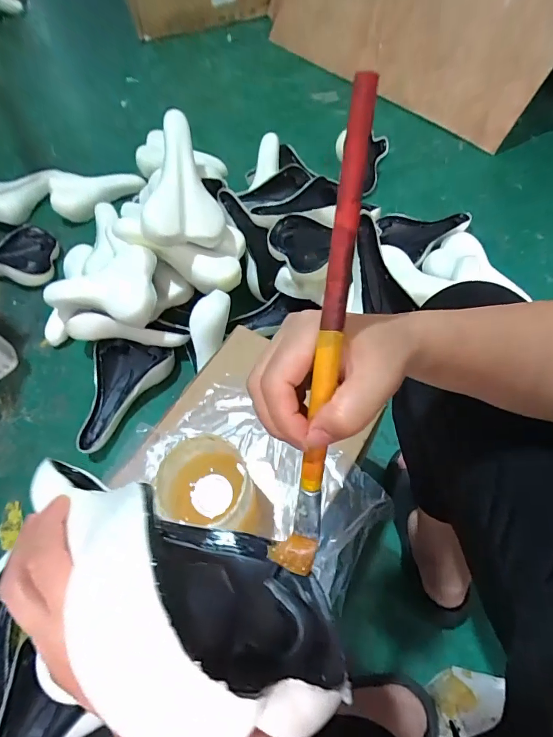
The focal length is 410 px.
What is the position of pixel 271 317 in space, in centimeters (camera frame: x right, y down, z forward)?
(-1.1, -11.2, 88.9)

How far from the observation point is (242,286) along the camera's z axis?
868 mm

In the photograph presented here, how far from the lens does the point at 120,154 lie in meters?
1.241

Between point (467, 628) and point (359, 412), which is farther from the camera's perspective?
point (467, 628)

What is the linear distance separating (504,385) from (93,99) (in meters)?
1.628

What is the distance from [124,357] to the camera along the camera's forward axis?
33.44 inches

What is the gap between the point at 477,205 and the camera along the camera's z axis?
1.100 m

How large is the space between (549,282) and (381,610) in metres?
0.802

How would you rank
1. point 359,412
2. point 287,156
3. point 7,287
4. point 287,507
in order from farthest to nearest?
point 287,156
point 7,287
point 287,507
point 359,412

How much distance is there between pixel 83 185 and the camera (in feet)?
3.610

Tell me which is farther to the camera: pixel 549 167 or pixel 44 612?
pixel 549 167

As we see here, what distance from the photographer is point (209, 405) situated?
0.538m

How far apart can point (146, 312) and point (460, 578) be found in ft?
2.234

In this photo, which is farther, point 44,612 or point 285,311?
point 285,311

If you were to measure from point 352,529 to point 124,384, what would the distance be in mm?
554

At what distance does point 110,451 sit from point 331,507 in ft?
1.590

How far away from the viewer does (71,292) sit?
2.670ft

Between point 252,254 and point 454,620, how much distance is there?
746 millimetres

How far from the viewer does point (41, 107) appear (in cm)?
137.7

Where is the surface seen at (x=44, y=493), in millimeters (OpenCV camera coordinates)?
(-166, 90, 291)

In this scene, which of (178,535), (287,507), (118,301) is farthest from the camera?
(118,301)

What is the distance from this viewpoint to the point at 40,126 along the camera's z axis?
1.331 metres

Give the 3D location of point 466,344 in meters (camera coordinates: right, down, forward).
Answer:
(0.131, -0.017, 0.280)
